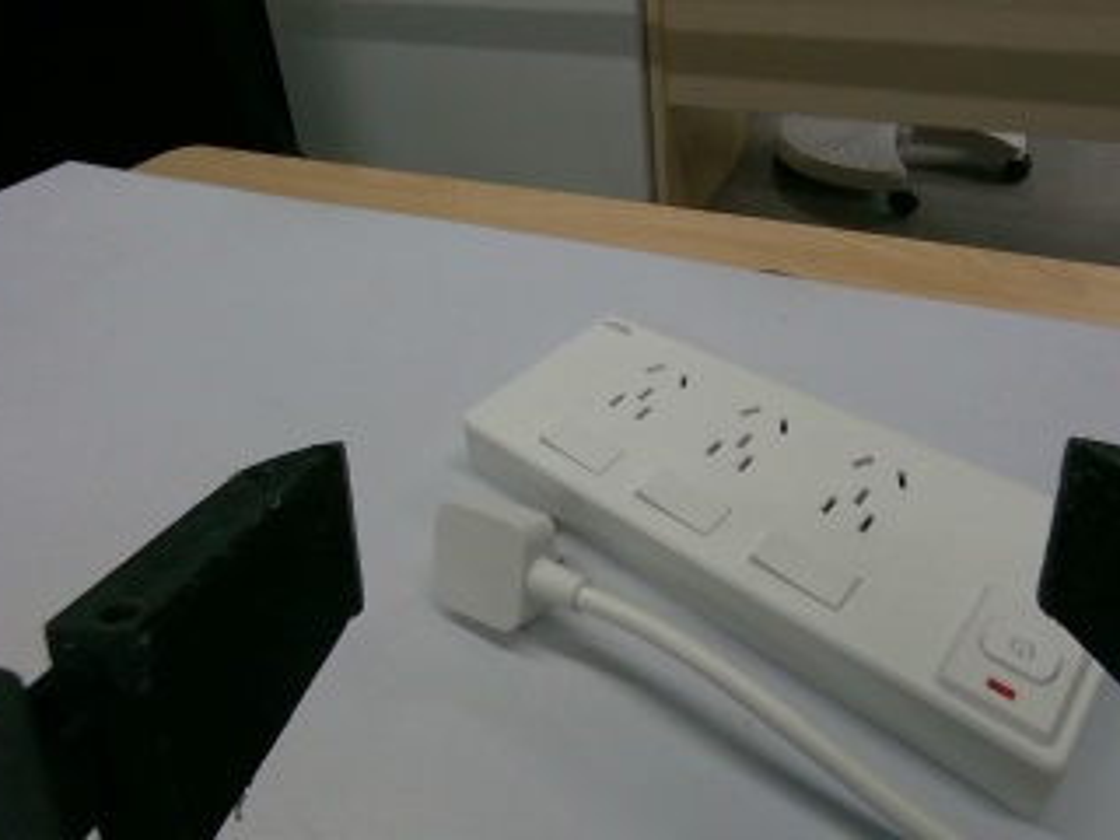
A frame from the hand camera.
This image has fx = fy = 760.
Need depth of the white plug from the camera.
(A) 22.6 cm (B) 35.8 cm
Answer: (A) 22.6 cm
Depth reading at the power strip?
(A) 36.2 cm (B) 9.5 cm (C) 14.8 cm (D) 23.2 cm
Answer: (D) 23.2 cm
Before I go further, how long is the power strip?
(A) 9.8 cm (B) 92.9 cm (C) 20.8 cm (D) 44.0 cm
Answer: (C) 20.8 cm
